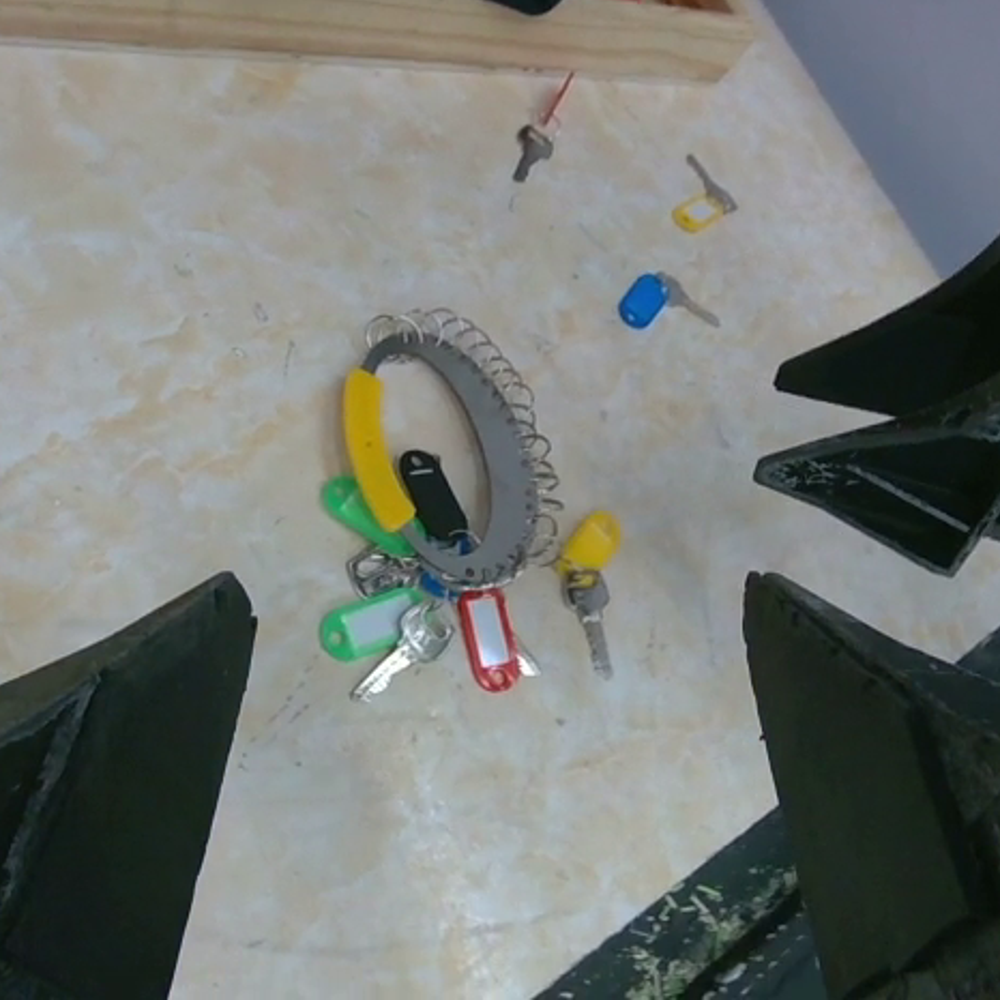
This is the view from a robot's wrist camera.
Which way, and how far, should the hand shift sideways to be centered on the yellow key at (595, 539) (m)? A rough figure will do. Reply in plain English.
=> My estimate is 0.05 metres right.
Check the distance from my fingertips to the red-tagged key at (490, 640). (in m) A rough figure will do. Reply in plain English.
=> The red-tagged key at (490, 640) is 0.23 metres away.
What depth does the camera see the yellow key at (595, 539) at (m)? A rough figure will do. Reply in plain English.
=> That's 0.41 metres.
